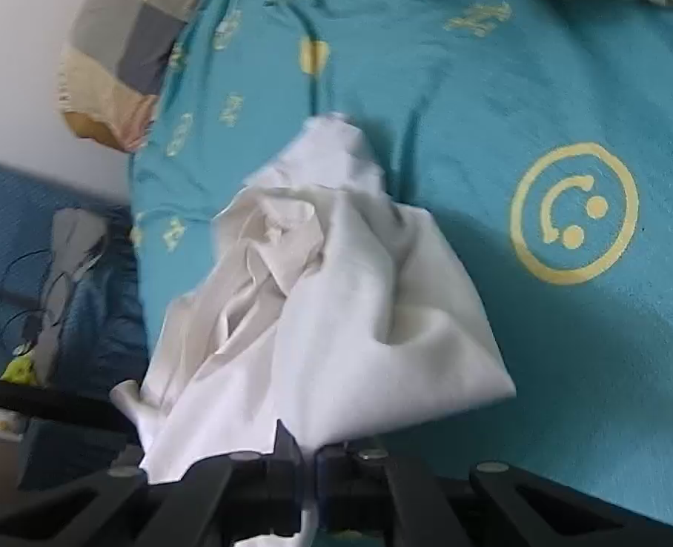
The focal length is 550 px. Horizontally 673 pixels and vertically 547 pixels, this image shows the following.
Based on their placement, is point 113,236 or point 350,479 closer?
point 350,479

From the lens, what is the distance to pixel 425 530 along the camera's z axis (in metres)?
0.070

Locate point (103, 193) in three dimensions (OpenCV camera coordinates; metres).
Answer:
(-0.668, -0.237, 1.481)

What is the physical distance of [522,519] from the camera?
72mm

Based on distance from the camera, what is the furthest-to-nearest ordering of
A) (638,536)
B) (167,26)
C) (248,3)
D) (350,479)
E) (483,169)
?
(167,26) → (248,3) → (483,169) → (350,479) → (638,536)

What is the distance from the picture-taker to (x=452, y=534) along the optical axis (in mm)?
69

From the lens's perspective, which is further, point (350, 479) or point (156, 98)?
point (156, 98)

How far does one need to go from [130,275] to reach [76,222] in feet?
0.755

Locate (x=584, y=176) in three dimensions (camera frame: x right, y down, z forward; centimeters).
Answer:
(12.4, -4.9, 25.4)

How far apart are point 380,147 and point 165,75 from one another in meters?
0.688

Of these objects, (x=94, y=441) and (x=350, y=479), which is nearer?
(x=350, y=479)

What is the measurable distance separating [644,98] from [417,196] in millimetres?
156

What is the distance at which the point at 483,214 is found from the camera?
0.298m

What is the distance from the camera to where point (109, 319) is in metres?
1.182

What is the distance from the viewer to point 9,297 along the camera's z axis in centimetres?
145.9

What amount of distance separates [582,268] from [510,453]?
0.092 m

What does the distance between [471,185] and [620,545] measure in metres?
0.267

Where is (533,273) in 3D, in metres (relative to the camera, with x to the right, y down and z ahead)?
(0.097, -0.001, 0.261)

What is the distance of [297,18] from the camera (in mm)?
550

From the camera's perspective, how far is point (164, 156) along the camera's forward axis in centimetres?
85.6

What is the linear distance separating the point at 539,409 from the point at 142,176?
33.43 inches

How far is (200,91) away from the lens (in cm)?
77.2

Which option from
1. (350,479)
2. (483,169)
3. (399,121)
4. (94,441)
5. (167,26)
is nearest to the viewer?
(350,479)
